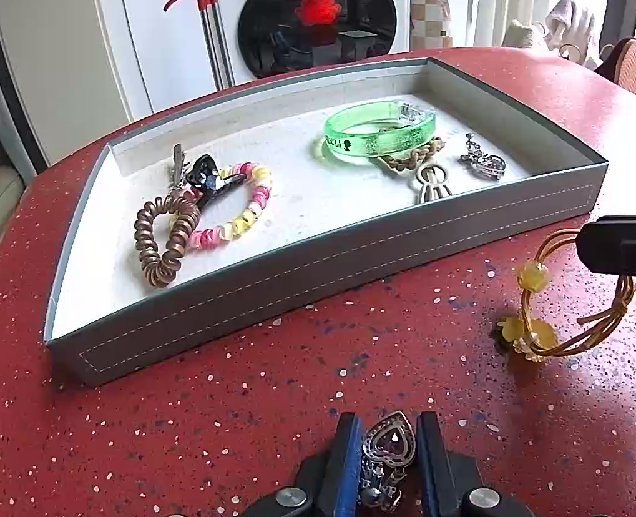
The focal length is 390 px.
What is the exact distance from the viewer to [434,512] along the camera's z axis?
0.222 ft

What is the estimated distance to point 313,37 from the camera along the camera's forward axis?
3.573 feet

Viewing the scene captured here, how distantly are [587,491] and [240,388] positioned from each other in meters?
0.136

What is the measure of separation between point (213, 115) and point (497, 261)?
0.247 meters

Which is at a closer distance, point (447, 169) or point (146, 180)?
point (447, 169)

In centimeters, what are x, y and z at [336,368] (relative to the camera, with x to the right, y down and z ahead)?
(0.6, 4.2, 14.3)

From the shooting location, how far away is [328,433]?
0.408 ft

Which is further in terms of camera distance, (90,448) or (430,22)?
(430,22)

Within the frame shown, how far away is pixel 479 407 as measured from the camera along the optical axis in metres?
0.121

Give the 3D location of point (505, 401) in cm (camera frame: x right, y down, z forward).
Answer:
(6.7, 5.1, 12.0)

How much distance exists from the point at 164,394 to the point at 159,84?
3.968ft

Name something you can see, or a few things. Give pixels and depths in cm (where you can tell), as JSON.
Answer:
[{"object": "pink-yellow bead bracelet", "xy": [242, 210]}, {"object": "brown spiral hair tie", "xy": [161, 238]}, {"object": "green bangle", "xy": [379, 132]}, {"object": "silver heart pendant", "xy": [389, 451], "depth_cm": 11.1}, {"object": "grey tray", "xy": [323, 273], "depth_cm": 15.6}]

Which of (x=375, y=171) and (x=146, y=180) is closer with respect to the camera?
(x=375, y=171)

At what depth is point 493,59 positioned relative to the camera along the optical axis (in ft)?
1.407

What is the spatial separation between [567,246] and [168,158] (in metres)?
0.298

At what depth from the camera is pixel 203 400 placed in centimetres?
14.2

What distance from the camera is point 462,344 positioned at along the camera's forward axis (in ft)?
0.464

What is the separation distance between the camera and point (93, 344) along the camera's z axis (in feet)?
0.451
